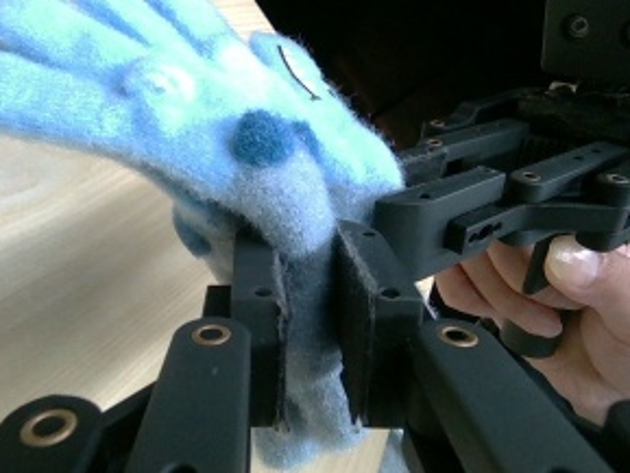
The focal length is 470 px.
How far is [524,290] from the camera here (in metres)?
0.18

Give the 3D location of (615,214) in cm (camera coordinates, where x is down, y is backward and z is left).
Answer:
(-0.6, -13.8, -8.1)

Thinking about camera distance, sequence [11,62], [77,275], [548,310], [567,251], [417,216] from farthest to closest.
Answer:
[548,310], [77,275], [567,251], [417,216], [11,62]

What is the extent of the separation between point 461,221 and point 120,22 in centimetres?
8.2

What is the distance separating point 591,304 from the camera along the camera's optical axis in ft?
0.59

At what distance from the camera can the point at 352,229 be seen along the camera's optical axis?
0.324 ft

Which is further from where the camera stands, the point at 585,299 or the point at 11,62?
the point at 585,299

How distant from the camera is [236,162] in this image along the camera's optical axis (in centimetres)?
8.8

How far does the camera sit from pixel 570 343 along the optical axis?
225 mm

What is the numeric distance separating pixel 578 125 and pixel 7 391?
20.8 cm

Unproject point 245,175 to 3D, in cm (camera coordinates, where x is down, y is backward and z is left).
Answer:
(-1.2, -8.9, 1.3)

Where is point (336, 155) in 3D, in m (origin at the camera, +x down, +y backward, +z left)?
(-0.017, -0.103, -0.004)

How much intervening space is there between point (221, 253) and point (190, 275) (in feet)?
0.45

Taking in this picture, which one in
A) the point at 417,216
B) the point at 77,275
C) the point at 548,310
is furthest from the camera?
the point at 548,310

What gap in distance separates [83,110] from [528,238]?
118 millimetres

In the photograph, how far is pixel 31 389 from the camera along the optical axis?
5.95 inches

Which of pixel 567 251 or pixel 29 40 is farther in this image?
pixel 567 251

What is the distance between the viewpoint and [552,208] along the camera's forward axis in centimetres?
12.9

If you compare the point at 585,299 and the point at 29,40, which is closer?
the point at 29,40

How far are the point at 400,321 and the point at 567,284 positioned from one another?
0.379ft

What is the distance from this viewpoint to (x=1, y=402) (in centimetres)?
14.2

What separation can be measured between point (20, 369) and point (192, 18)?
130 mm

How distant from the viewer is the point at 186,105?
84 millimetres
